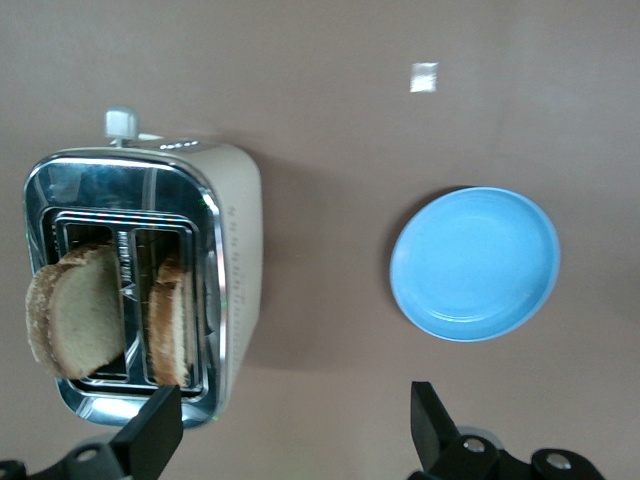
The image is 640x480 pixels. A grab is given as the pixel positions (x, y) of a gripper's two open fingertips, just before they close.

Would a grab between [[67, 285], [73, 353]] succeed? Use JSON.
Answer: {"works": false, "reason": "too_narrow"}

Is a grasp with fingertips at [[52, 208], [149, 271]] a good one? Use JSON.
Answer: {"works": false, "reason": "misses"}

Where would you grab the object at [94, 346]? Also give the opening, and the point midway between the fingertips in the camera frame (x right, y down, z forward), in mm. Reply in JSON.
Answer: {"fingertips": [[18, 268], [114, 325]], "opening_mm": 79, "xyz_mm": [-192, 40, 290]}

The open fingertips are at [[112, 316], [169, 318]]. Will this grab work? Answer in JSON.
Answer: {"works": false, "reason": "finger_hits_object"}

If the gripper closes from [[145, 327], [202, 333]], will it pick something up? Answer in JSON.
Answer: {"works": true}

